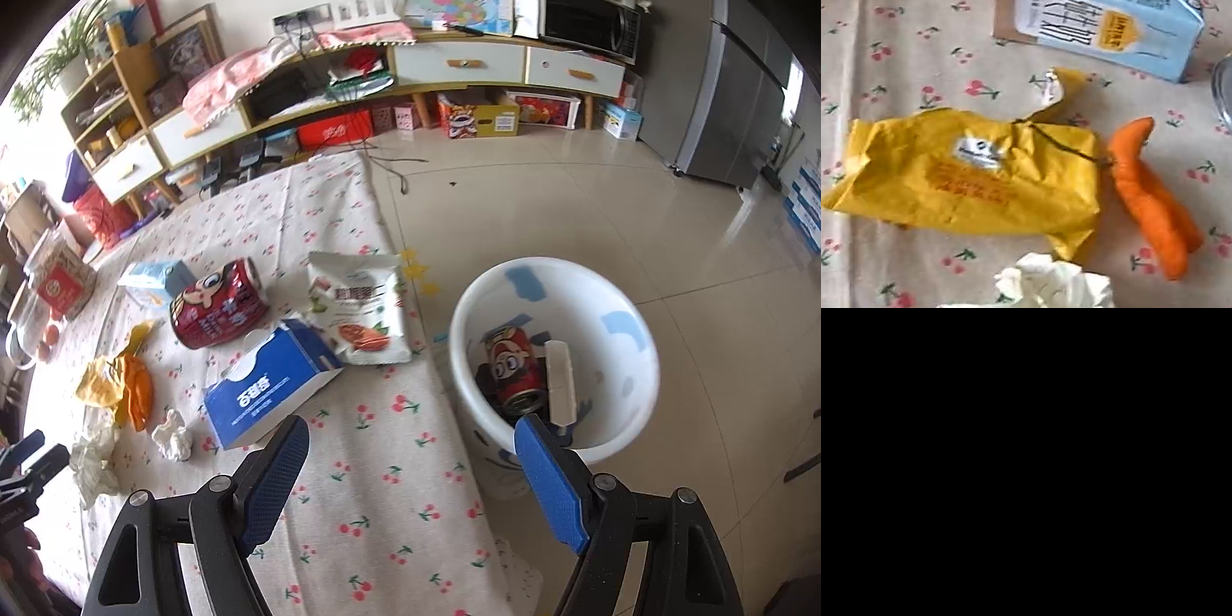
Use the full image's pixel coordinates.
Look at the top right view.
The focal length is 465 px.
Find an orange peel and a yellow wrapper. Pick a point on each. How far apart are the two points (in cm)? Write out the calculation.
Orange peel: at (1152, 200), depth ≈ 20.1 cm
Yellow wrapper: at (968, 181), depth ≈ 20.3 cm
Gap in the image plane ≈ 8.2 cm
Depth gap = 20.3 - 20.1 = 0.2 cm
Straight-line distance = √(gap in the image plane² + depth gap²) = √(8.2² + 0.2²) = 8.2 cm
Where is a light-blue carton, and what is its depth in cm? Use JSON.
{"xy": [1096, 20], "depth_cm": 24.6}
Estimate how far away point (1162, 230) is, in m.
0.195
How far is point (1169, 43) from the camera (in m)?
0.245
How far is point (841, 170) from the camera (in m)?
0.213
